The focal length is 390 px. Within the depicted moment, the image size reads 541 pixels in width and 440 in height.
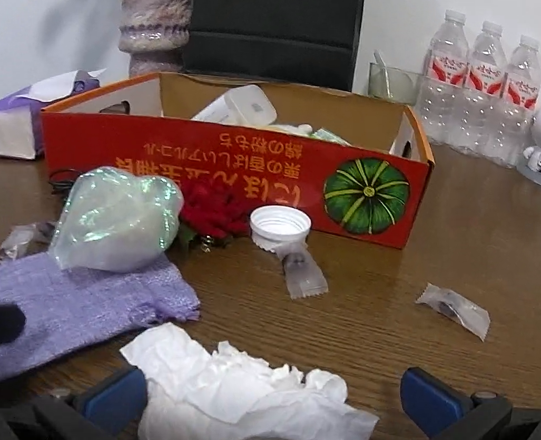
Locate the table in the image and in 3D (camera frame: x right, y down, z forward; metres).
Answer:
(510, 266), at (0.202, 0.033, 0.284)

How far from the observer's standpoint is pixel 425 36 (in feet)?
1.860

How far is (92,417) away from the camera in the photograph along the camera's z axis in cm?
8.6

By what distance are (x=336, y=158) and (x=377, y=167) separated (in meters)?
0.028

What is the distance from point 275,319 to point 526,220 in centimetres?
34.4

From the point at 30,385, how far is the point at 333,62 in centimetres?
52.5

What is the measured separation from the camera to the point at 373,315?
0.707 ft

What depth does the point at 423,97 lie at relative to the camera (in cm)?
56.9

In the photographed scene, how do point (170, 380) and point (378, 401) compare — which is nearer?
point (170, 380)

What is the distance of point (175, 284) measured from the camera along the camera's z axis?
8.20 inches

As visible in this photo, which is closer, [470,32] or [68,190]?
[68,190]

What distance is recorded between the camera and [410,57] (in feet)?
1.943

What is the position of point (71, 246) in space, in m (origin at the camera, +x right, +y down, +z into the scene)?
(-0.104, 0.011, 0.186)

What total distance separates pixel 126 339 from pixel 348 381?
0.111 meters

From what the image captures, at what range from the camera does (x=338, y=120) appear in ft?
1.545

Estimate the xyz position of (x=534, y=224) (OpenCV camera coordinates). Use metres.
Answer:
(0.300, -0.005, 0.373)

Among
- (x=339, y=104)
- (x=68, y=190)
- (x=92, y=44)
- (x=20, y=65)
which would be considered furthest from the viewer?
(x=20, y=65)

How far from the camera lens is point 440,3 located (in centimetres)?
53.1
